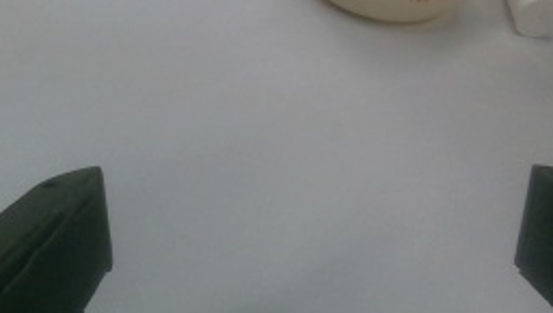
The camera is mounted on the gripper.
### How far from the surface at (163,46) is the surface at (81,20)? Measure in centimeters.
4.8

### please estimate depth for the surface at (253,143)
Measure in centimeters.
19.8

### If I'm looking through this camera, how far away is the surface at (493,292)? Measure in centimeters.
16.3

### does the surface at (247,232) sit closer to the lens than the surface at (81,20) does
Yes.

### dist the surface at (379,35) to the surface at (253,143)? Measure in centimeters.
11.2

